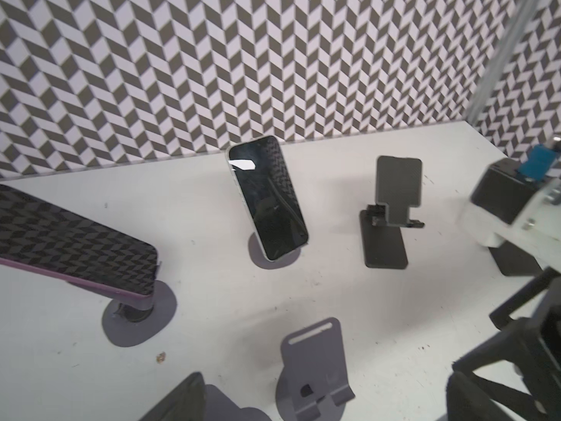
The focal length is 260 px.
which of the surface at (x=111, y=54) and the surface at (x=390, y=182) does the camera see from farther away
surface at (x=111, y=54)
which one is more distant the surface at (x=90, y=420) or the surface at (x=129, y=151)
surface at (x=129, y=151)
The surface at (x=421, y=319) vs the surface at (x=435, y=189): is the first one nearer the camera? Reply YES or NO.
YES
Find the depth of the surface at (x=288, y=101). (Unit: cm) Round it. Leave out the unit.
58
